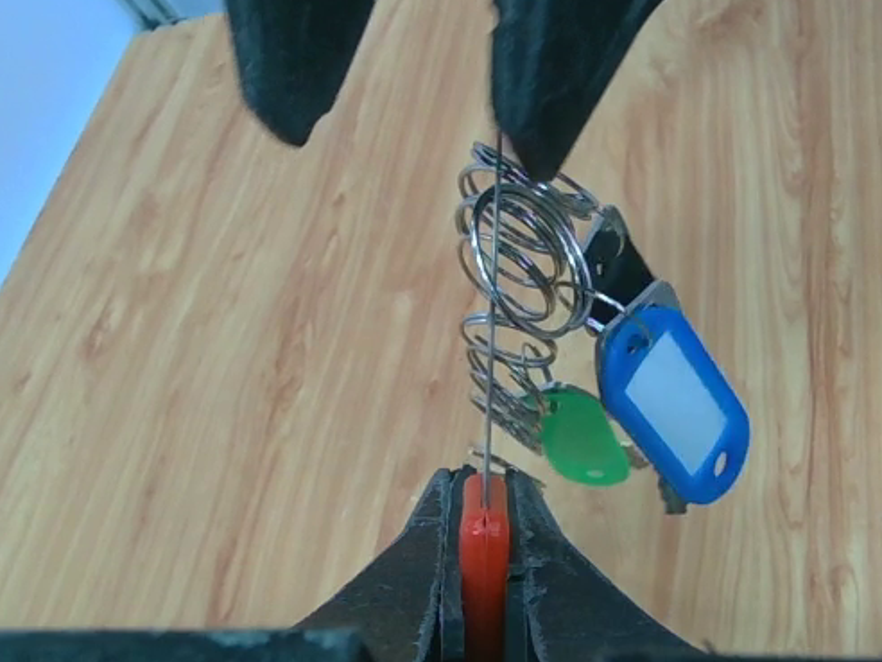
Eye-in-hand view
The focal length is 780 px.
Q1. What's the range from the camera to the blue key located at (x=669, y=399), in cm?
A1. That's 14 centimetres.

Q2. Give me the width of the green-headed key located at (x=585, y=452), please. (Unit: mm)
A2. Something like 14 millimetres.

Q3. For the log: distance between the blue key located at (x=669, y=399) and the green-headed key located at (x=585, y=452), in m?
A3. That's roughly 0.02 metres.

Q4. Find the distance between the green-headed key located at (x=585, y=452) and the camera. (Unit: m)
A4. 0.15 metres or so.

